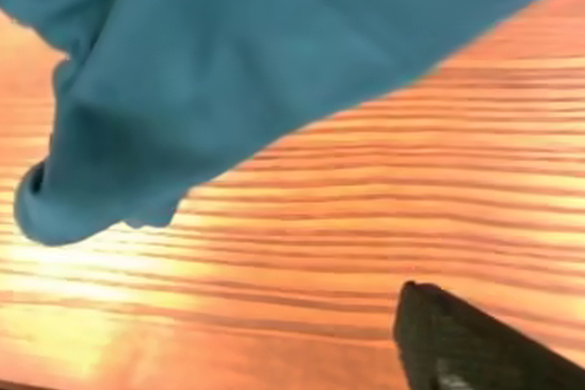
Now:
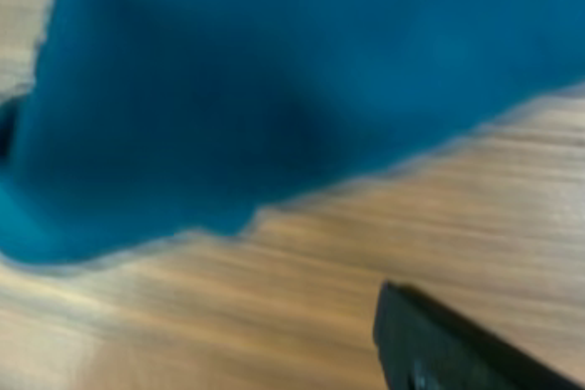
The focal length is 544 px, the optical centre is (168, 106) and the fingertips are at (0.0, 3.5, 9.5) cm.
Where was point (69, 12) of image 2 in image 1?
[65, 122]
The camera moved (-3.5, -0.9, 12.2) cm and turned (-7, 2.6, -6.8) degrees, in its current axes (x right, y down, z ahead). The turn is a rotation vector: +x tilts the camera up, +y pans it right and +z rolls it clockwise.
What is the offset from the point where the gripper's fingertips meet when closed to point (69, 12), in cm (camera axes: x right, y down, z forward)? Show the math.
Same point in image 1: (65, 122)
Lens distortion: small, but the point shifts too little to triangulate reliably
Depth by eye ≈ 11.5 cm
Right of the camera = (x − centre x) × depth / focal length = (69 − 168) × 11.5 / 544 = -2.1 cm
Down from the camera = (y − centre y) × depth / focal length = (12 − 106) × 11.5 / 544 = -2.0 cm
Offset = (right, down, depth) − fingertips = (-2.1, -2.0, 11.5) − (0.0, 3.5, 9.5) = (-2.1, -5.5, 2.0) cm
Is that point where the fingertips would close? no
